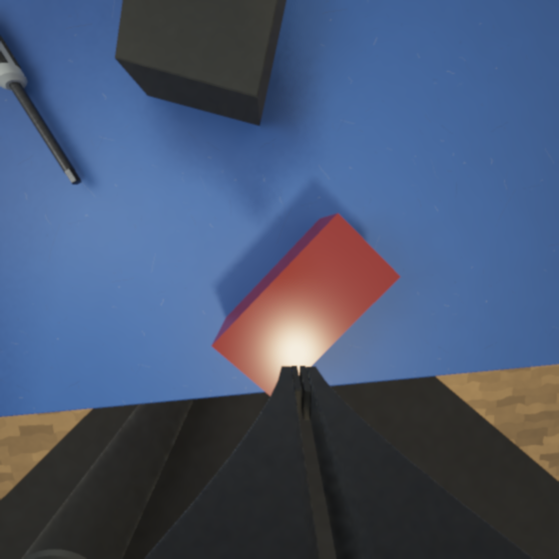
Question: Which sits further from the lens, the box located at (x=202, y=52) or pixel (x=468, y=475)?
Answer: pixel (x=468, y=475)

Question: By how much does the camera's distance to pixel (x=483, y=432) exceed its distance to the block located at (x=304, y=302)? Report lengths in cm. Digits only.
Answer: 33.5

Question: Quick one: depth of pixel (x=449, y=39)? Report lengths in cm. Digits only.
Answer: 22.5

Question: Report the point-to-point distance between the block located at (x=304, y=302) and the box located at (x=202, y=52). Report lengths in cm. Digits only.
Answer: 17.0

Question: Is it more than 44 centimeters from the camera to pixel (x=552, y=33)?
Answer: no

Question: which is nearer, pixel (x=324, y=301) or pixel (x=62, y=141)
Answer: pixel (x=324, y=301)

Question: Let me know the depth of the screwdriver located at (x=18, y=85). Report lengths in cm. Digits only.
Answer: 20.7

